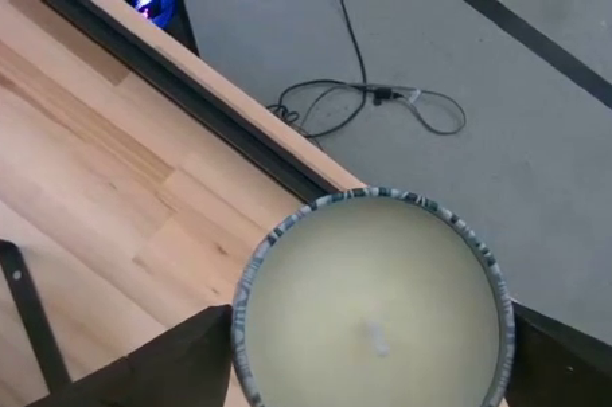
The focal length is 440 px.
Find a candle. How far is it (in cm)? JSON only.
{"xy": [374, 323], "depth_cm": 10.0}
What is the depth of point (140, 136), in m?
0.325
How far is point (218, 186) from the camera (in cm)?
32.4
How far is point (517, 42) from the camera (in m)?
1.318
